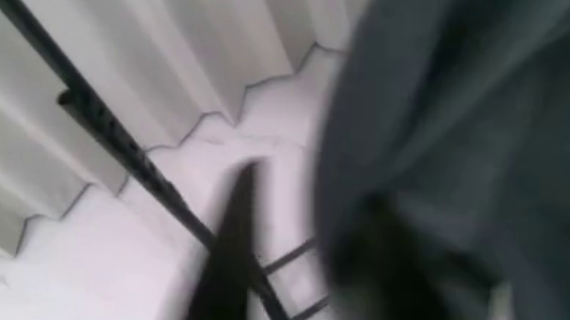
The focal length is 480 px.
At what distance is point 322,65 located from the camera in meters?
1.481

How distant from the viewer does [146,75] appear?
4.175 ft

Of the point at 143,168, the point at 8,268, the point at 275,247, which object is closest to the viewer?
the point at 143,168

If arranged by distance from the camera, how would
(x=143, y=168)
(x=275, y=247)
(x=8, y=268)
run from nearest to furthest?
(x=143, y=168) → (x=275, y=247) → (x=8, y=268)

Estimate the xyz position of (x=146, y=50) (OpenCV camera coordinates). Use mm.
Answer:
(-365, -288, 1242)

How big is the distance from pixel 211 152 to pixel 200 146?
4.4cm

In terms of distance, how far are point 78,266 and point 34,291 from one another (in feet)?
0.467

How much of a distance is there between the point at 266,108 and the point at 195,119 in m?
0.223

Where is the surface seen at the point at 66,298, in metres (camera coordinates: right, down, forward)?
(-0.591, 0.375, 1.226)

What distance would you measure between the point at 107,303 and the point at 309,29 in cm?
95.8

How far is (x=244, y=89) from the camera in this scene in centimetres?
146.9

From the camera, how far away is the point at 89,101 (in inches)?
20.03

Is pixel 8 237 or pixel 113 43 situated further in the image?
pixel 8 237

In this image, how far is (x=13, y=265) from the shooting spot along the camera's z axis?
4.358 feet

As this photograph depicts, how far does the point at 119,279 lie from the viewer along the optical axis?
1.218m

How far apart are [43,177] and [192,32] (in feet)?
1.948

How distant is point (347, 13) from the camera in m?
1.354

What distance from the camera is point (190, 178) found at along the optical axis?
137.0 cm

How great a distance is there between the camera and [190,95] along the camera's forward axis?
1410 mm

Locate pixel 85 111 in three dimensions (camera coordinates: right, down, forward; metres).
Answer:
(-0.218, -0.052, 0.506)

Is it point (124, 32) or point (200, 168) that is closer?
point (124, 32)

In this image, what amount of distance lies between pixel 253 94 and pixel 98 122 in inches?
38.76
